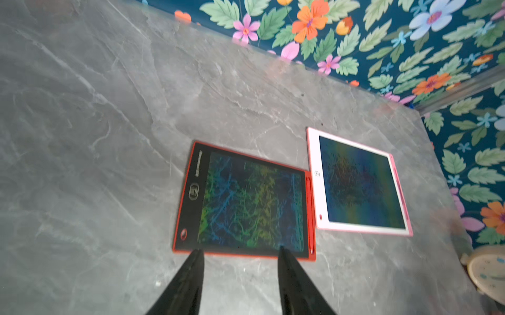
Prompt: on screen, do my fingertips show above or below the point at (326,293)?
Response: In the photo, the fingertips are above the point at (326,293).

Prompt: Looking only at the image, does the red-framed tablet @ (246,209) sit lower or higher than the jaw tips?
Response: The red-framed tablet @ (246,209) is higher in the image.

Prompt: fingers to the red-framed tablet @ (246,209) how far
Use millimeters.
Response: The gap is 172 millimetres.

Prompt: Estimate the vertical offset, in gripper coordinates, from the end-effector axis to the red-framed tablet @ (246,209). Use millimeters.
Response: Go 97 millimetres down.

